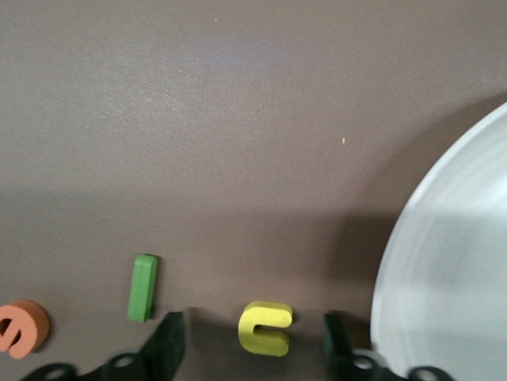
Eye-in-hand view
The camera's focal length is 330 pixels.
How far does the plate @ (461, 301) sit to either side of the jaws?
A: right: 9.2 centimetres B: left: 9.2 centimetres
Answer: A
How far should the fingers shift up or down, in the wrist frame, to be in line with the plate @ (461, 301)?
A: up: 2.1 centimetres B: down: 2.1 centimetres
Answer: A
